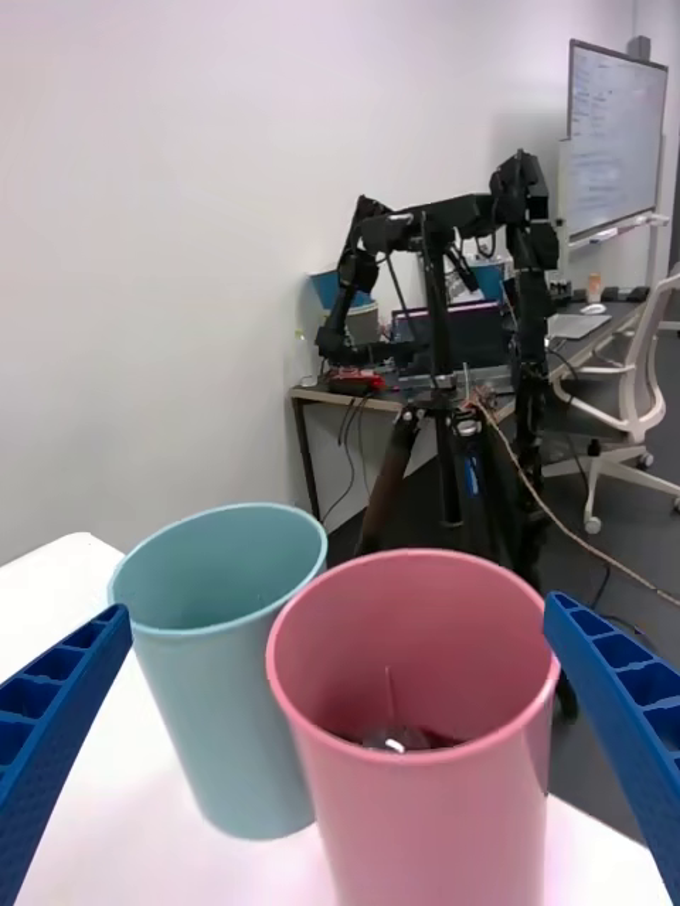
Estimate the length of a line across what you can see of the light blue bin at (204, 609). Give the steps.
Real span ≈ 25.2 cm
Edges: (204, 815), (220, 508)
Apparent span = sqrt((220 - 204)^2 + (815 - 508)^2) = 307 px
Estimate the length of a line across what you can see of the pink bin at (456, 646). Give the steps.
Real span ≈ 12.9 cm
Edges: (292, 727), (548, 727)
Apparent span = 548 - 292 = 256 px
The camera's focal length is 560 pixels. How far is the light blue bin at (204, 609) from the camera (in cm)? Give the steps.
Depth = focal length * real span / apparent span = 560 * 25.2 / 307 = 46.0 cm
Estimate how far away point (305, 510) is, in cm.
218.6
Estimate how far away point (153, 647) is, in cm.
35.9
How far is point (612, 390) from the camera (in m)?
2.30
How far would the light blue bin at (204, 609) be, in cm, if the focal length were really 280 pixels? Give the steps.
Depth = focal length * real span / apparent span = 280 * 25.2 / 307 = 23.0 cm
